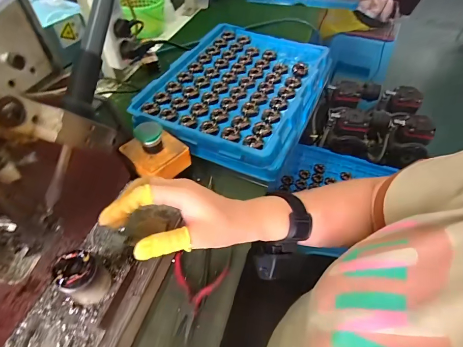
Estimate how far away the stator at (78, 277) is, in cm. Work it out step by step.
Endpoints: (51, 277), (112, 277)
Physical span ≈ 5.4 cm
Span in pixels = 112 − 51 = 61 px
Focal length ≈ 290 px
Depth = focal length × physical span ÷ span in pixels = 290 × 5.4 ÷ 61 = 25.7 cm
